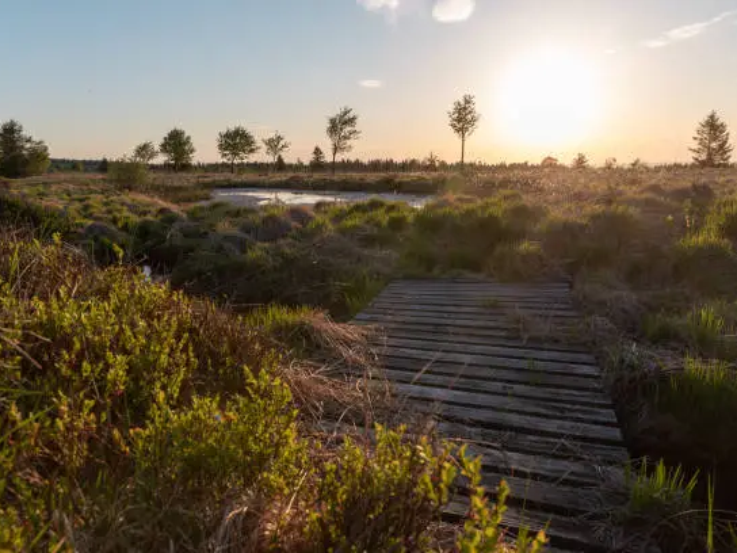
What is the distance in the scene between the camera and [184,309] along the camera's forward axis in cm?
315

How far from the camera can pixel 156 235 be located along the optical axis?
12.2 metres

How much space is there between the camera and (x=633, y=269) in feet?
22.7

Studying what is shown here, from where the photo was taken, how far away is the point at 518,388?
3734 millimetres

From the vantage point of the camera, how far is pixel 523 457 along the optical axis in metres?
2.85

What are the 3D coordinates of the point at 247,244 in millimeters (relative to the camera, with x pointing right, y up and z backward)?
(-2169, 570, -9447)

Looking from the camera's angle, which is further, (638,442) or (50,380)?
(638,442)

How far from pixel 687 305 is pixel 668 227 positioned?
133 inches

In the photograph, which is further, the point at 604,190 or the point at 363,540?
the point at 604,190

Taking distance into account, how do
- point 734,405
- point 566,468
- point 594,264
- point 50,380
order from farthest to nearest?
point 594,264
point 734,405
point 566,468
point 50,380

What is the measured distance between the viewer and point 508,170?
42.1 meters

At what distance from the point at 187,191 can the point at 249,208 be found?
56.4 ft

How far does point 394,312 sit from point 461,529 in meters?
3.64

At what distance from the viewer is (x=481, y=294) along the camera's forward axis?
255 inches

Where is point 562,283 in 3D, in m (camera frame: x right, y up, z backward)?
(2.45, -0.09, -6.74)

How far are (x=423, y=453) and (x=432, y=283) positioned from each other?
19.4 ft

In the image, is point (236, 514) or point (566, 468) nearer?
point (236, 514)

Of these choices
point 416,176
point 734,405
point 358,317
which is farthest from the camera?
point 416,176

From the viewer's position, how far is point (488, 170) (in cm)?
4293

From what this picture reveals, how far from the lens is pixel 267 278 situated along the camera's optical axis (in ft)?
24.0

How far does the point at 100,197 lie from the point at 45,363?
20531mm

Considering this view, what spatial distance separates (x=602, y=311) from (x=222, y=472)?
4.54 meters

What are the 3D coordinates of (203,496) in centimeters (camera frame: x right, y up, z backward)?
(-54, -72, -172)
